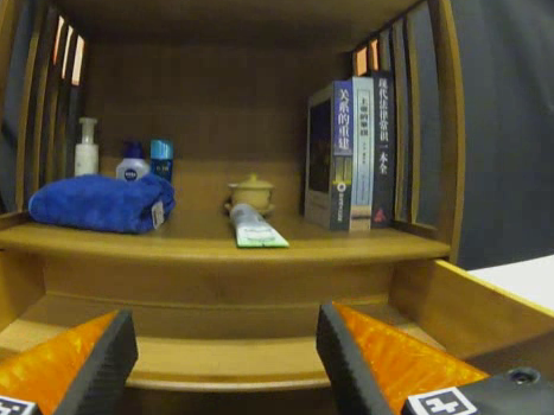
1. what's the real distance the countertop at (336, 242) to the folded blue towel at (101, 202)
The distance from the countertop at (336, 242) to the folded blue towel at (101, 202) is 12.3 inches.
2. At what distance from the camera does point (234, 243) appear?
The photo places point (234, 243) at a depth of 18.4 inches.
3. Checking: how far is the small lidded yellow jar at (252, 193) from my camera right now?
The depth of the small lidded yellow jar at (252, 193) is 26.8 inches.
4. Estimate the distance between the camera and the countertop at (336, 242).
The distance from the camera to the countertop at (336, 242) is 19.5 inches.
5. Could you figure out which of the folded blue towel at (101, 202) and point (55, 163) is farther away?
When the folded blue towel at (101, 202) and point (55, 163) are compared by camera distance, the farther is point (55, 163).
